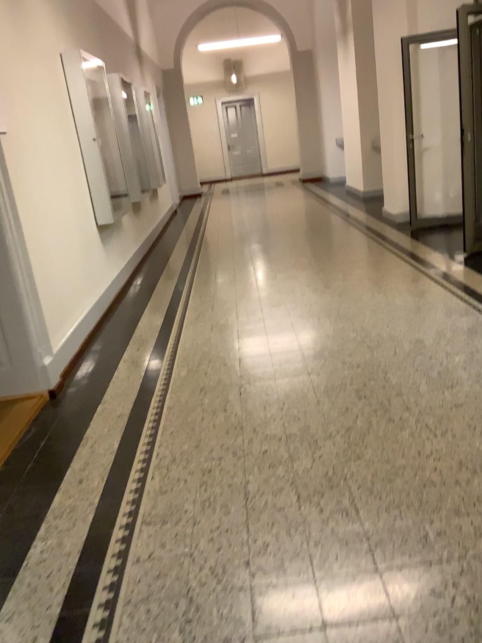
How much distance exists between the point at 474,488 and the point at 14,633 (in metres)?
1.62

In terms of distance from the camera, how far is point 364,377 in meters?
3.30

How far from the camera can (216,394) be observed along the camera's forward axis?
3361 millimetres

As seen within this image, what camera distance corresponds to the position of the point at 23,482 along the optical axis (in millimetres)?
2700

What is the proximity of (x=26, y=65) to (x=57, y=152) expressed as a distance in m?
0.68

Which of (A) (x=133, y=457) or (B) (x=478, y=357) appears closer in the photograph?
(A) (x=133, y=457)

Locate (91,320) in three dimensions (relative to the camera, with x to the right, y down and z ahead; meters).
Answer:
(-1.14, 0.00, 4.63)

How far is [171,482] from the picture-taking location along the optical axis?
255cm

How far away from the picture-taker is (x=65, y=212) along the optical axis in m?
4.69

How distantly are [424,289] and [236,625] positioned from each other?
3432mm

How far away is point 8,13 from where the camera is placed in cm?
399

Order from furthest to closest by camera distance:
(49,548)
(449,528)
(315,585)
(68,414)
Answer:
(68,414), (49,548), (449,528), (315,585)

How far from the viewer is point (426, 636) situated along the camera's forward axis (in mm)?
1644

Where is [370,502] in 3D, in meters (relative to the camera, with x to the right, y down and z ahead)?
(0.47, 0.67, 2.23)

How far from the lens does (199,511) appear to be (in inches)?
91.6

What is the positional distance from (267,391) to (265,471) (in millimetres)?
808

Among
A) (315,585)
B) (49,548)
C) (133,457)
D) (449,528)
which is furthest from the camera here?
(133,457)

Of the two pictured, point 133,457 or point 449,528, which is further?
point 133,457

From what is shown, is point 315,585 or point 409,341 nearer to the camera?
point 315,585

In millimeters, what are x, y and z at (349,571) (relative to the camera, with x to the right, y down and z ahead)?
(344, 785, 1915)

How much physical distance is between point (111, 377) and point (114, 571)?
1.85m

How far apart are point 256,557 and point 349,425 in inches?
37.4

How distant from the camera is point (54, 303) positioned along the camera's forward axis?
421 centimetres
